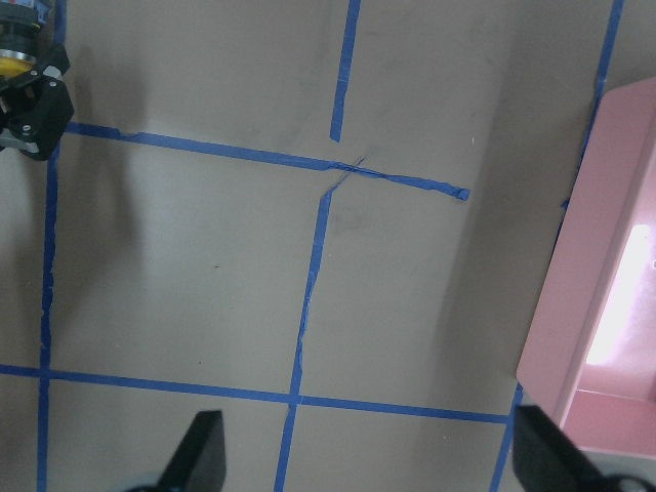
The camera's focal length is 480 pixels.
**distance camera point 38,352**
About 0.454 m.

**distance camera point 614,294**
About 0.485 m.

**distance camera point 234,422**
About 0.487 m.

